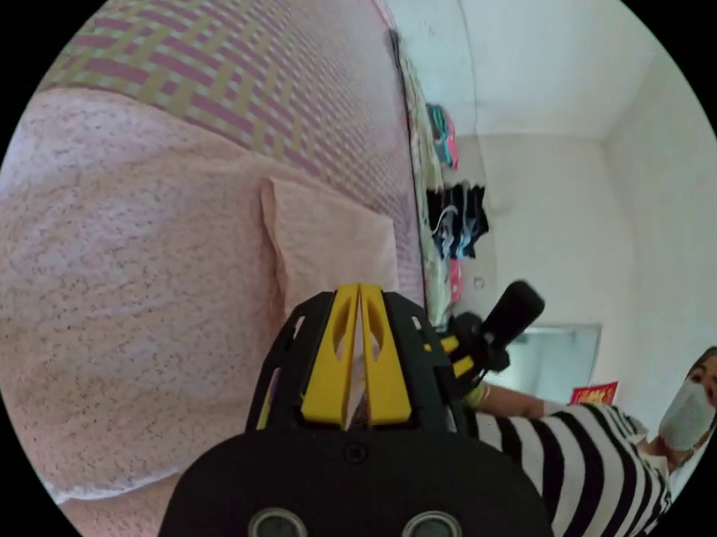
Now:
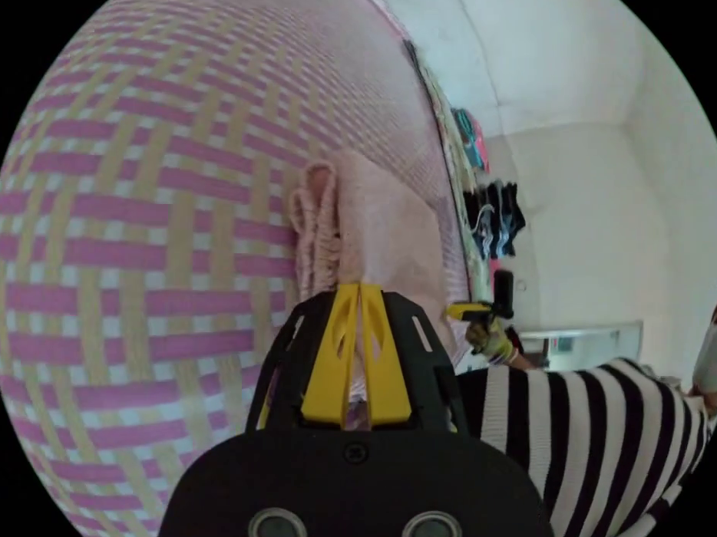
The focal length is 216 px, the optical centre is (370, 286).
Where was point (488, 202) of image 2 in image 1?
[452, 203]
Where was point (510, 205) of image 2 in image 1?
[475, 208]
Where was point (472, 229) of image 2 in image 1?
[432, 230]
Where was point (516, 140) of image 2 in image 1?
[489, 141]
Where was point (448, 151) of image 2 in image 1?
[416, 146]
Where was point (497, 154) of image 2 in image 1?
[468, 153]
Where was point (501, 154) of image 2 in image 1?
[472, 154]
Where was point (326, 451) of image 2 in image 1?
on the gripper
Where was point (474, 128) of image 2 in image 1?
[447, 125]
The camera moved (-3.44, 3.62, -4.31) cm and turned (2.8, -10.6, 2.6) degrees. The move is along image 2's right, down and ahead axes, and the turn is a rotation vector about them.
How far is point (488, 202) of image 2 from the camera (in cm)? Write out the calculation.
Same point in image 1: (452, 203)
Lens distortion: too large to triangulate
Estimated depth ≈ 98.3 cm
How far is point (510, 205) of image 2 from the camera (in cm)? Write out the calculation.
Same point in image 1: (475, 208)
Lens distortion: too large to triangulate
Estimated depth ≈ 92.9 cm
